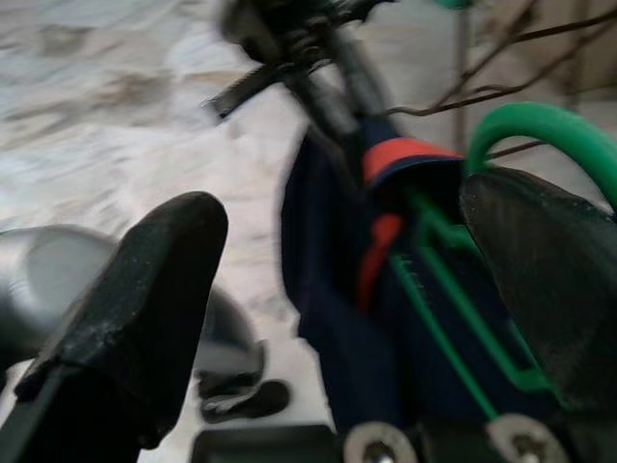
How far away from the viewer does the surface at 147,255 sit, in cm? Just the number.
6.5
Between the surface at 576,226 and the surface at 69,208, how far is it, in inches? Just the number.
45.3
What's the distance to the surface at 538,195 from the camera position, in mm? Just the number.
77
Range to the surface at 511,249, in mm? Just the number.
84
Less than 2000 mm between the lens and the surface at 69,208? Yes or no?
yes
